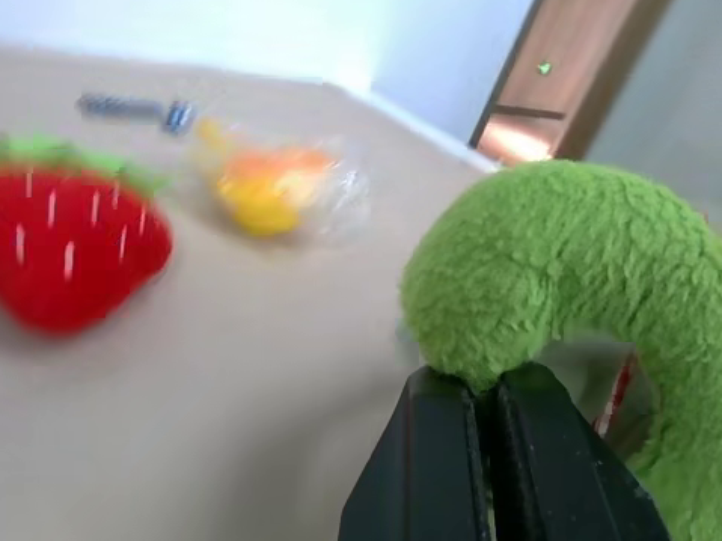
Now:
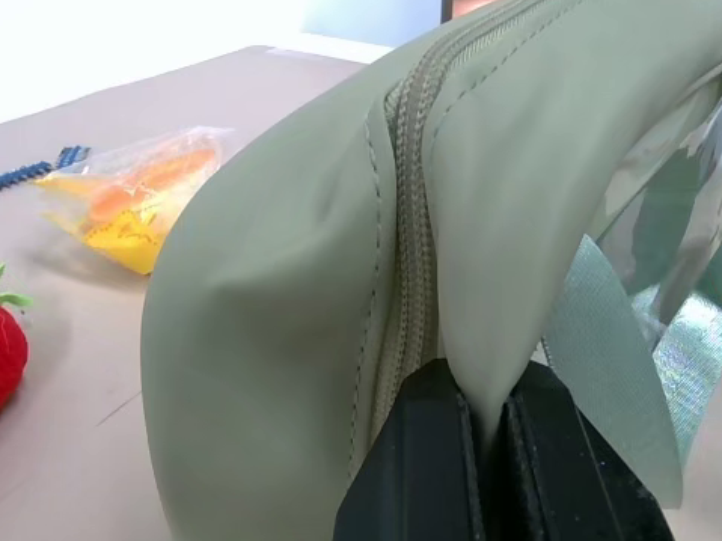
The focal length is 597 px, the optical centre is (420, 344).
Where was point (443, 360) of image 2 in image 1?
moved
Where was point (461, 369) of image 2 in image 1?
moved
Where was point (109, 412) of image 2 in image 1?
[221, 327]
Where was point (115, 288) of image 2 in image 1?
[223, 234]
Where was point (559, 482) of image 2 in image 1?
on the gripper
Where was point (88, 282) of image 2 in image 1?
[199, 221]
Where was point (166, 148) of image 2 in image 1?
[304, 143]
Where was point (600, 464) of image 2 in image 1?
on the gripper
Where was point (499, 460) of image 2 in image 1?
on the gripper
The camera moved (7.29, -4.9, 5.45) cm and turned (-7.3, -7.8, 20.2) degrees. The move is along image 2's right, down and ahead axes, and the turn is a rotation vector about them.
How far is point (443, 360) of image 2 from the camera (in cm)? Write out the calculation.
In image 1: it moved, so can't triangulate
Estimated depth ~ 8.4 cm
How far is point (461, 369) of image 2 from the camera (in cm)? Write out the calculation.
In image 1: it moved, so can't triangulate
Estimated depth ~ 7.9 cm
